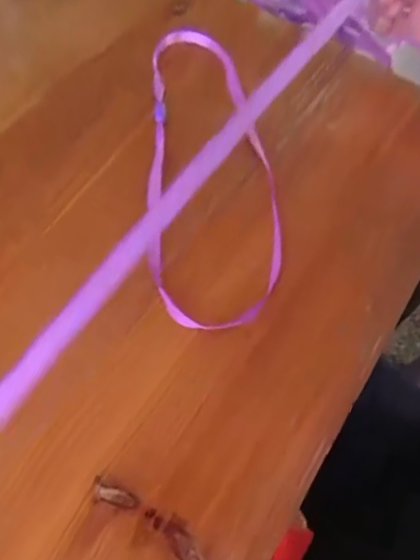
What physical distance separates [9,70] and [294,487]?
46.4 cm

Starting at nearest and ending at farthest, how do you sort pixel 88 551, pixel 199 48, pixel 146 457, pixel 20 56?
1. pixel 88 551
2. pixel 146 457
3. pixel 199 48
4. pixel 20 56

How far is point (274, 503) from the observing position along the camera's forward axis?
280mm

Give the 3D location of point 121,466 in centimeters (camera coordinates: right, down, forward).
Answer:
(-4.9, 10.3, 27.8)

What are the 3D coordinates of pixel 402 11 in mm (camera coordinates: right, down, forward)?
(128, -177, 370)

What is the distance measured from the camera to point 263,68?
0.513 meters

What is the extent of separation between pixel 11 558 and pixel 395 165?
42.8cm

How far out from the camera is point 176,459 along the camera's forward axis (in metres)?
0.288

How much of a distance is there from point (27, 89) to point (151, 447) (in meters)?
0.403

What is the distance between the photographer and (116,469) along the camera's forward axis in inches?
10.86

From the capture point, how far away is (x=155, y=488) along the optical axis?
27.6 cm

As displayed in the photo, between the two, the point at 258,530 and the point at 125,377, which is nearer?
the point at 258,530

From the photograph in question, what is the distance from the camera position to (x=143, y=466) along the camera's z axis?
0.281 meters

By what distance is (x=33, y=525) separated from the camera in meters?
0.257

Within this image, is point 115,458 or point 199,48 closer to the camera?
point 115,458

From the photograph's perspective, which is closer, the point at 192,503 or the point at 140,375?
the point at 192,503

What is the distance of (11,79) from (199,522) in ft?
1.495

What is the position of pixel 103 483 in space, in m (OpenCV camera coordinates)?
(-0.057, 0.110, 0.271)

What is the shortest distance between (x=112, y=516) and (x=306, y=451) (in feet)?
0.378

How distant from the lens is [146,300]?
32.2cm

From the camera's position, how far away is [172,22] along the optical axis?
49.7 centimetres

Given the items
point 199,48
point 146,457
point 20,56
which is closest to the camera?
point 146,457
